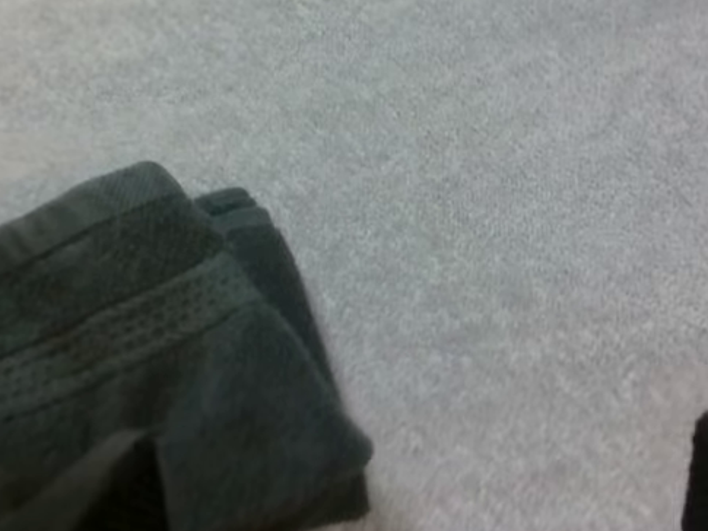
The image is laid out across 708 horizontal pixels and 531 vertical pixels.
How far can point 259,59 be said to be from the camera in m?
0.44

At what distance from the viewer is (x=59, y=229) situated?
35.0 centimetres

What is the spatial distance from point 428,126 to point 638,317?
0.13 metres

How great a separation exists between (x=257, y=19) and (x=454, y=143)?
11.7 cm

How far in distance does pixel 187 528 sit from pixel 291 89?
213 mm

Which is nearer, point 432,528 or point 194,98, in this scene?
point 432,528

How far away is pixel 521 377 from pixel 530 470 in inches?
1.60

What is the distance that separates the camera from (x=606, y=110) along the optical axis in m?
0.43

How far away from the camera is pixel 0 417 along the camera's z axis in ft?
1.12

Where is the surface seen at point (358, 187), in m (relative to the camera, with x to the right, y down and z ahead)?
(0.002, -0.037, 0.420)

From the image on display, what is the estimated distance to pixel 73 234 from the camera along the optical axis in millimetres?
350

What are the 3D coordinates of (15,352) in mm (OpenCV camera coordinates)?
(-131, 34, 353)

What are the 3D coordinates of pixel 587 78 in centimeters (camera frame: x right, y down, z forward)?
(11.6, -9.3, 43.8)

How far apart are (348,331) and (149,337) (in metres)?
0.09

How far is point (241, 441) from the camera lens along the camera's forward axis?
339mm

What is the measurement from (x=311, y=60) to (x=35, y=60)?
5.20 inches

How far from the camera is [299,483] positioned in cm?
33.5

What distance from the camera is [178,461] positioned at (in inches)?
13.26

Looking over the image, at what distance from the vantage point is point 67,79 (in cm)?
43.5

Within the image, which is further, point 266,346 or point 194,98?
point 194,98

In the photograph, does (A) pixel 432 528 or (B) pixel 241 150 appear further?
(B) pixel 241 150
